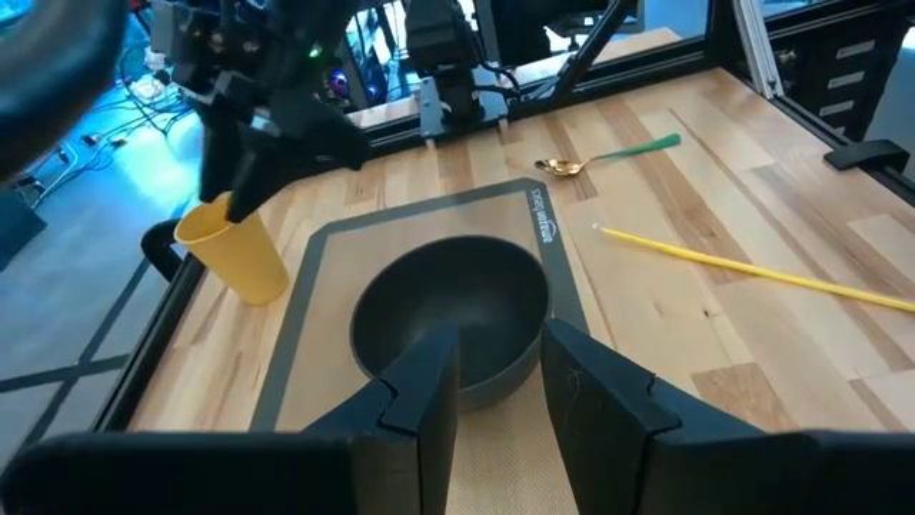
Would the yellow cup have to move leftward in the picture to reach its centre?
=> no
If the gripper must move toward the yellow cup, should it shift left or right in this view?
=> left
